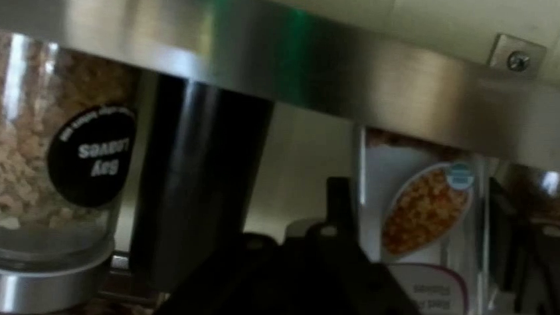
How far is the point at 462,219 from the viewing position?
0.14 meters

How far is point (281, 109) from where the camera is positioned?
220 mm

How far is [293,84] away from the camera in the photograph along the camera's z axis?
12.9cm

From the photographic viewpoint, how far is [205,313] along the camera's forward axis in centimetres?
9.5

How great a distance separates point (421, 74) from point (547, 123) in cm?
4.3

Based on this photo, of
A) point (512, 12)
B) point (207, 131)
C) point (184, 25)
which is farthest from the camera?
point (512, 12)

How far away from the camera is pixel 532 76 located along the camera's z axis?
0.22m

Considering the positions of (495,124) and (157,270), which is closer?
(495,124)

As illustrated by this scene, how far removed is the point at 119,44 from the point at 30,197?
4.9 centimetres

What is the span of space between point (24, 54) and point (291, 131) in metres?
0.12

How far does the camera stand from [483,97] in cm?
13.5

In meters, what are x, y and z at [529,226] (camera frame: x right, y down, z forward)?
(0.066, 0.018, 0.124)

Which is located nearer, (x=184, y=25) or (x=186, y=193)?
(x=184, y=25)

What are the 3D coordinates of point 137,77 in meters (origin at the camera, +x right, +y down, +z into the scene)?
(-0.040, -0.023, 0.143)

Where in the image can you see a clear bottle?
[425, 216]

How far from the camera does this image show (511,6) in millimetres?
212

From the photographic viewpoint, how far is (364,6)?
0.681ft
